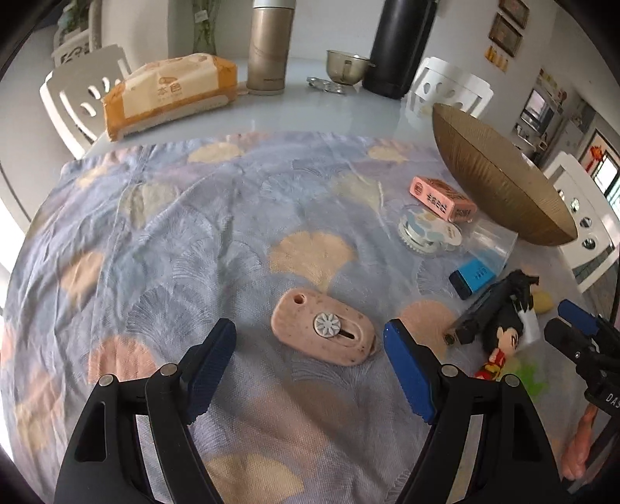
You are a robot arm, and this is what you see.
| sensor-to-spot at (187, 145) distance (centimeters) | 21.2 |
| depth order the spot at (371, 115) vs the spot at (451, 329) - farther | spot at (371, 115) |
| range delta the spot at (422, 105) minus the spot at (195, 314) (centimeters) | 38.6 |
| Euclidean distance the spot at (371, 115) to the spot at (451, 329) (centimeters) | 35.6 |
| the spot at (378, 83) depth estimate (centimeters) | 43.5 |
